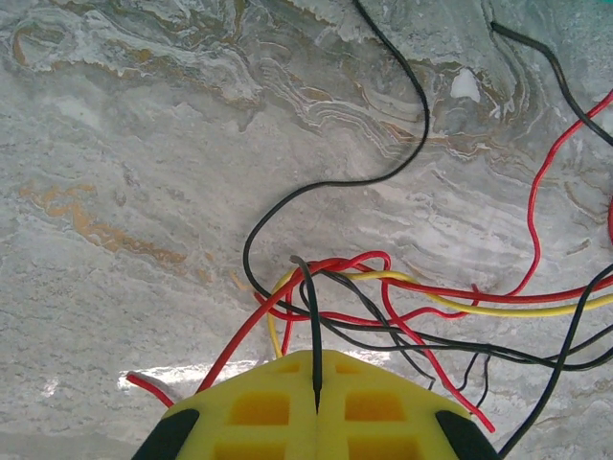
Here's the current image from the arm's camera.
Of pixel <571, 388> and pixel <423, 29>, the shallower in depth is pixel <423, 29>.
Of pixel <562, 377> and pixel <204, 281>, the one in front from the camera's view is pixel <204, 281>.
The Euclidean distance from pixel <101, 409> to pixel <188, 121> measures 5.5 inches.
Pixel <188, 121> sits 6.7 inches from the camera.
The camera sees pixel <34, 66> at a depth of 5.9 inches.
